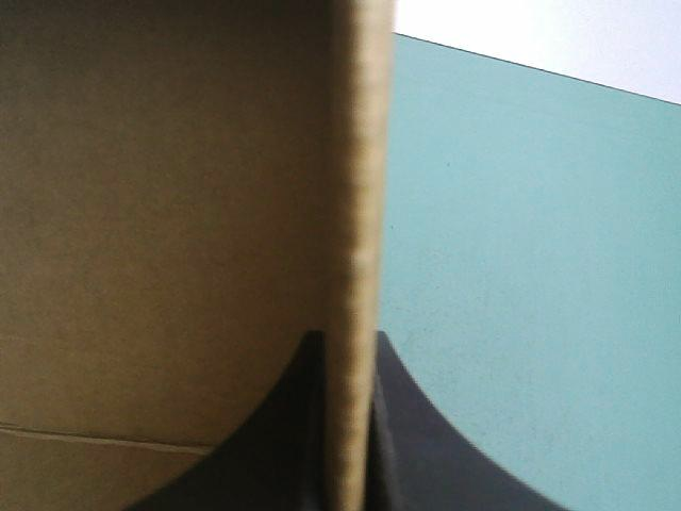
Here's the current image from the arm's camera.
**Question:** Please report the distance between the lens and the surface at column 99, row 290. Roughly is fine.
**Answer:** 17 cm from the camera.

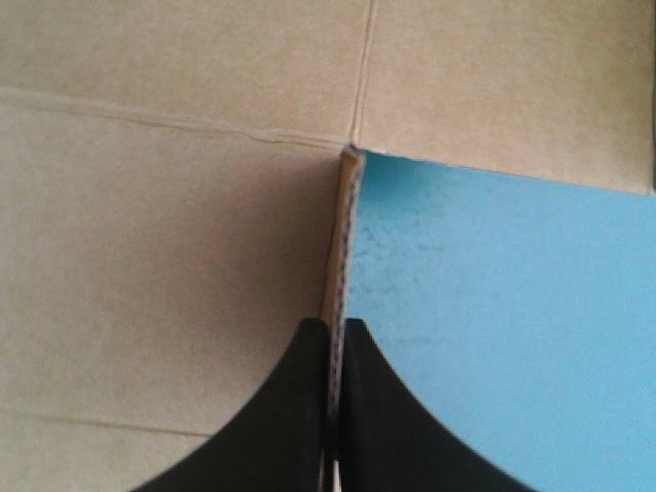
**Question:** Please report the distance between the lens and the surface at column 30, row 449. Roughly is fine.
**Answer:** 22 cm from the camera.

